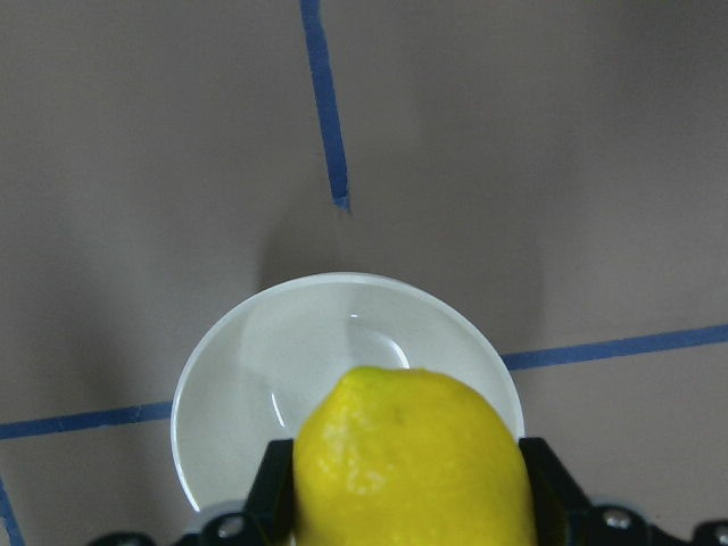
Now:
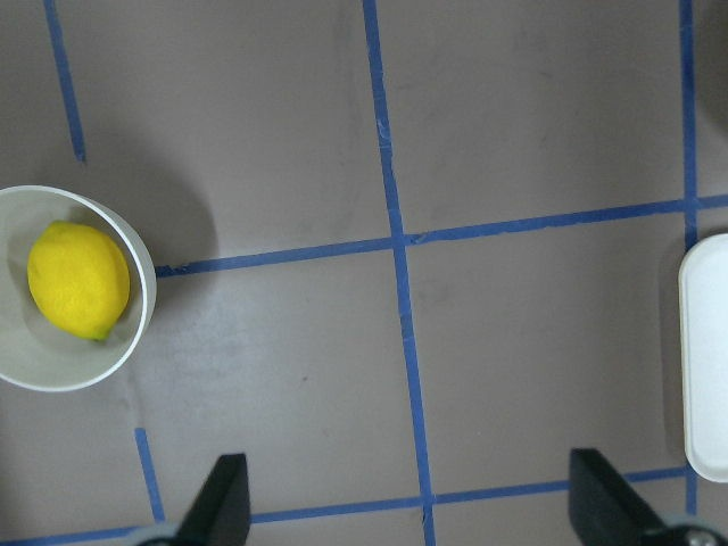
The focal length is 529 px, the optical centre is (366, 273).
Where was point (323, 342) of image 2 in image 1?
[692, 465]
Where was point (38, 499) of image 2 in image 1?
out of view
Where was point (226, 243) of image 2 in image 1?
[558, 326]
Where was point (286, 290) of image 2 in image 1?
[645, 392]
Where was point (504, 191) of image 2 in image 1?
out of view
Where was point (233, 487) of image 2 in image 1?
on the gripper
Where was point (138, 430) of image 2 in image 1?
out of view
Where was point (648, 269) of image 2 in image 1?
out of view
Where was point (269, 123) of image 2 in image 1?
[650, 140]
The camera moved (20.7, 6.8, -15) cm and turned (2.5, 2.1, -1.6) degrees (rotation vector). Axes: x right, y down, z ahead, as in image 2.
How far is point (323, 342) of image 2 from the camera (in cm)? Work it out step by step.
Match in image 1: (692, 465)
Lens distortion: small
With the camera's turn undone = (692, 465) rotated by (-2.5, -2.1, 1.6) degrees = (665, 496)
Parallax in x = 665 - 323 = 342 px
Pixels from centre = 665 - 366 = 299 px
Depth = (focal length * move right - pixels from centre * move ahead) / parallax = (529 * 20.7 - 299 * (-15)) / 342 = (10950.3 - (-4485)) / 342 = 15435.3 / 342 = 45.1 cm
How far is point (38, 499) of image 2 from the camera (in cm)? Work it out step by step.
Match in image 1: out of view, so can't triangulate
Estimated depth ≈ 48.2 cm
